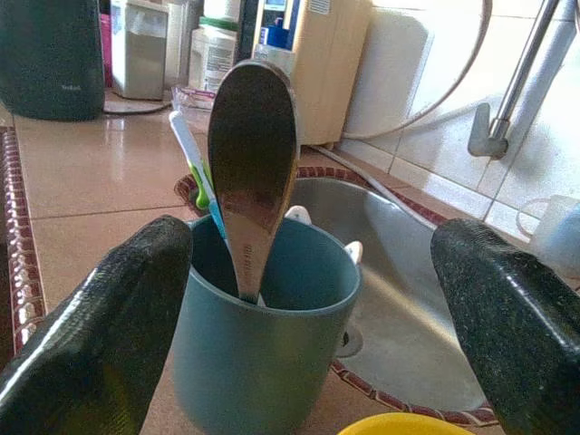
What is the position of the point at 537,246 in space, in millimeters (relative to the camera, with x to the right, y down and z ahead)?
(305, 43, 447)

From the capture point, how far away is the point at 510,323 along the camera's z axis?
2.62 inches

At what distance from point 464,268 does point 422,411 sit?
178mm

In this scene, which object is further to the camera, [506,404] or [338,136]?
[338,136]

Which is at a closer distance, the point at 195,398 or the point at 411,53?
the point at 195,398

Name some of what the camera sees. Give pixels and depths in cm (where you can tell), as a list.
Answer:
- mug [264,336]: 13.8 cm
- metal spoon [252,173]

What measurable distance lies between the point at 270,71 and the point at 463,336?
0.08m

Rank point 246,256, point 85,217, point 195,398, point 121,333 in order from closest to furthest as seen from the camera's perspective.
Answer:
point 121,333 → point 246,256 → point 195,398 → point 85,217

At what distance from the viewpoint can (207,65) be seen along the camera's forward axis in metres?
0.80

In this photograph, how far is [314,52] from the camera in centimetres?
58.8

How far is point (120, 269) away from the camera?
0.219 feet

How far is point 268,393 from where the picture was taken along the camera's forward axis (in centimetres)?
15.6

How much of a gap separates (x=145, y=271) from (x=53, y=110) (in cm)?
62.5

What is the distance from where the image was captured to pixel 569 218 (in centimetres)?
41.3

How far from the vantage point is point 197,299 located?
0.14 metres

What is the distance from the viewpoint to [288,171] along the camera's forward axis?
0.11 metres

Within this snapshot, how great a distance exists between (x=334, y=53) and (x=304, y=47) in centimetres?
7.0

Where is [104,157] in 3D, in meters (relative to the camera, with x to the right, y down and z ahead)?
(-0.247, -0.073, 0.484)
